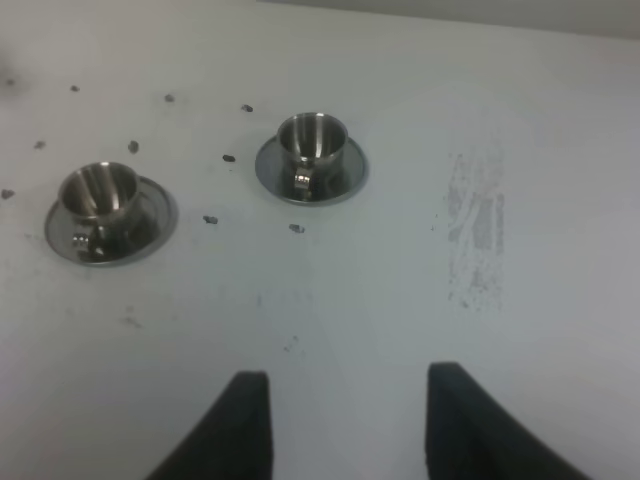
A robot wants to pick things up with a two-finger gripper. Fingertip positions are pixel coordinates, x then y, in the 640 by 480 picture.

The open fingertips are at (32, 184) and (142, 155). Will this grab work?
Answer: No

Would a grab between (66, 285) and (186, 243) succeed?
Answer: No

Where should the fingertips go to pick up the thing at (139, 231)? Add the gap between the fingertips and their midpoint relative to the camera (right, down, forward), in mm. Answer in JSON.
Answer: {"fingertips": [[50, 237], [164, 199]], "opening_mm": 88, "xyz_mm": [-162, -20, 469]}

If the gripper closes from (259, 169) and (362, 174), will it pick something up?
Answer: Yes

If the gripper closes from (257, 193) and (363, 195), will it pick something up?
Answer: No

